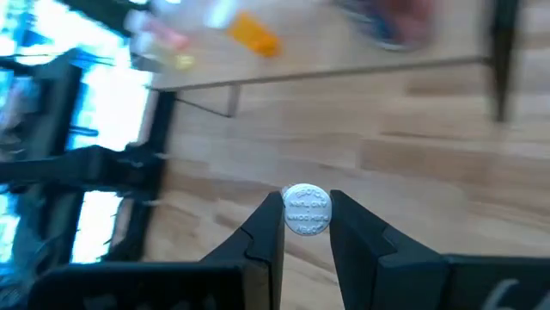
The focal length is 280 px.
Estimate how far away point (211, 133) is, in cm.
54.6
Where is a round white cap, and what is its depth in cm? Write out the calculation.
Position in the image: (306, 209)
Edges: (306, 183), (306, 235)
Size in pixels = 235 - 183 = 52 px
Actual size ~ 1.8 cm
Distance from the camera = focal length * actual size / size in pixels = 280 * 1.8 / 52 = 9.7 cm
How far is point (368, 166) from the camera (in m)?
0.340
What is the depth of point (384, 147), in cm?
33.2
